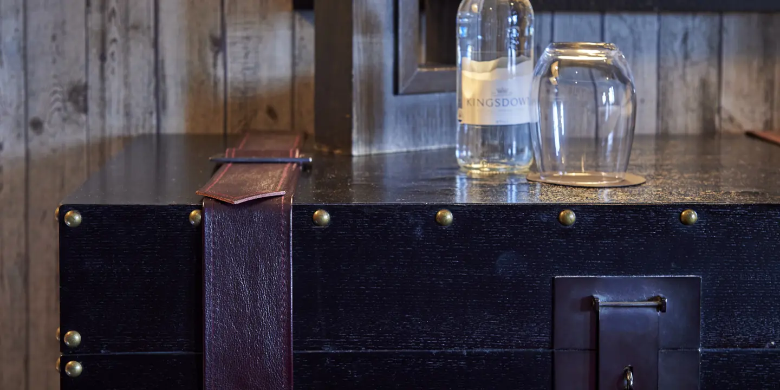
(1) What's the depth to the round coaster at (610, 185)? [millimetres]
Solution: 968 mm
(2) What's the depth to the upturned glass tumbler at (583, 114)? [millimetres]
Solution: 1010 mm
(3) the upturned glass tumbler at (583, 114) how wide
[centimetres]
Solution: 7.7 cm
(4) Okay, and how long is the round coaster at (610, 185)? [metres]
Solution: 0.089 m
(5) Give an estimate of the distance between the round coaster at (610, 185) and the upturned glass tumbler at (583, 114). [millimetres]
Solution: 70 mm
